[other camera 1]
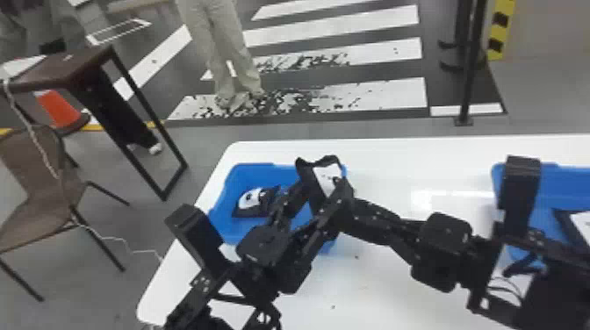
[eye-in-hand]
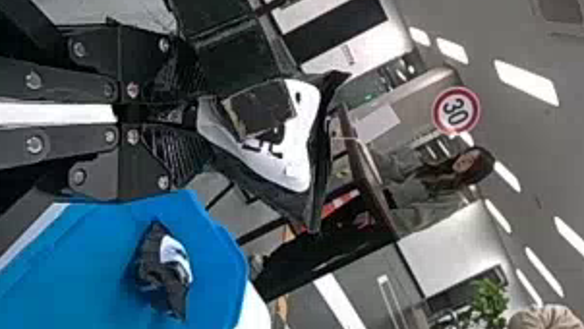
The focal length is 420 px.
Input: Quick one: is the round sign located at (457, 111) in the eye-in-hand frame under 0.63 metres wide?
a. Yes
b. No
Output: a
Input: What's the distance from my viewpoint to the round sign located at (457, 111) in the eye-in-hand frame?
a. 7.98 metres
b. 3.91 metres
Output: b
